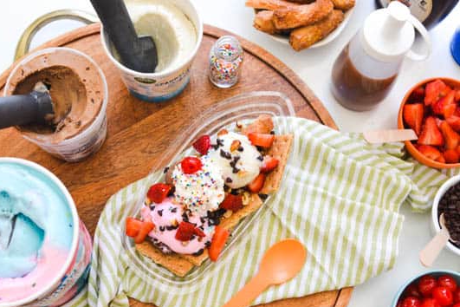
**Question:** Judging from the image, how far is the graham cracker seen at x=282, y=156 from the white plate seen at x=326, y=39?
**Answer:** Around 15.3 cm.

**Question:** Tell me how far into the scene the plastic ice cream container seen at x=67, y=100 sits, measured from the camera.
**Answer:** Around 75.4 cm.

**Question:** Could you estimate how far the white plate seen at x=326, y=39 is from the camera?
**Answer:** Around 86.8 cm.

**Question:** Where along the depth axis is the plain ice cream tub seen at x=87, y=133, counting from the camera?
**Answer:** Around 74.9 cm.

